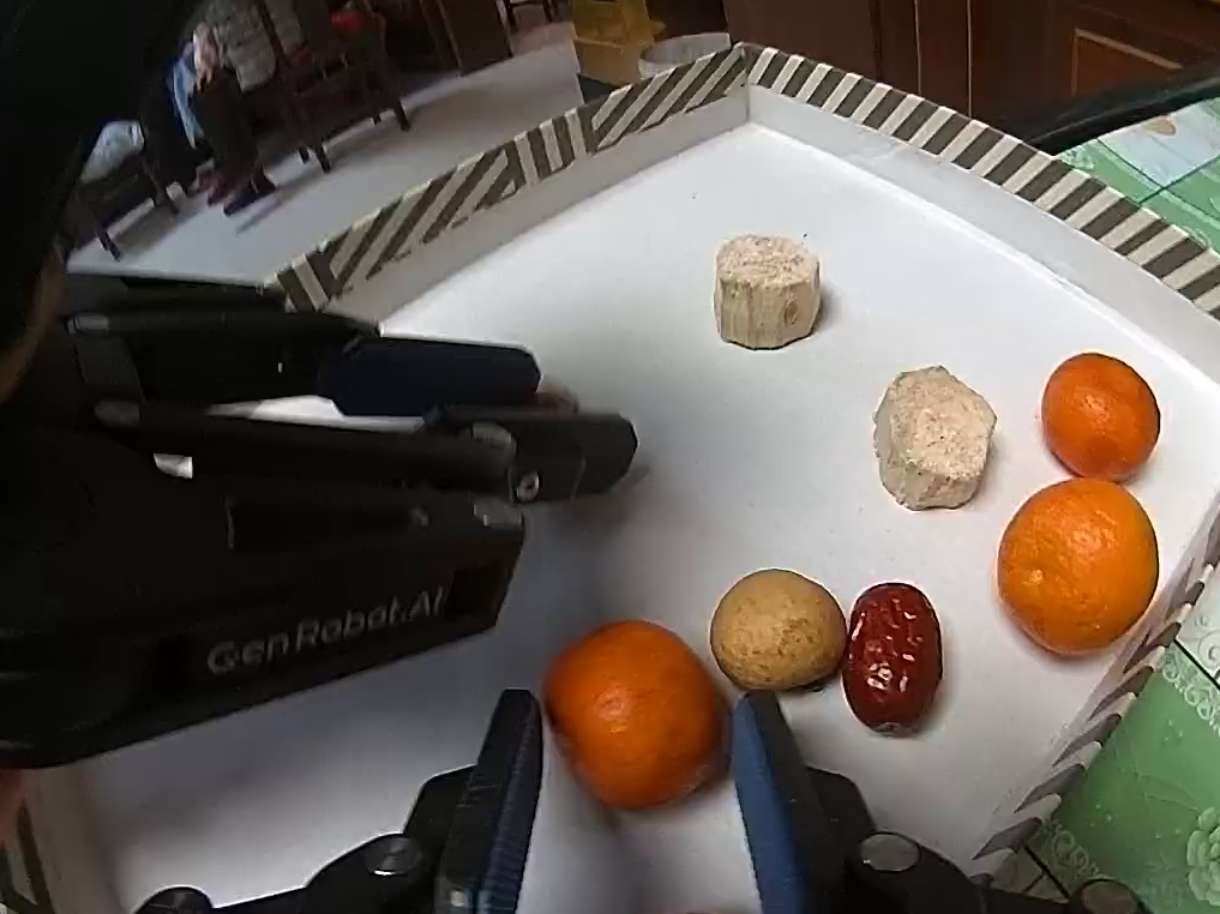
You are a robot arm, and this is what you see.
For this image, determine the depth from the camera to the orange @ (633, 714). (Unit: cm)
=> 11.6 centimetres.
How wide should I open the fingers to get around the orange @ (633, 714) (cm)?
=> 2.8 centimetres.
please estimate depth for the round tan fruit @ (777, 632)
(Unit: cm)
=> 12.7 centimetres.
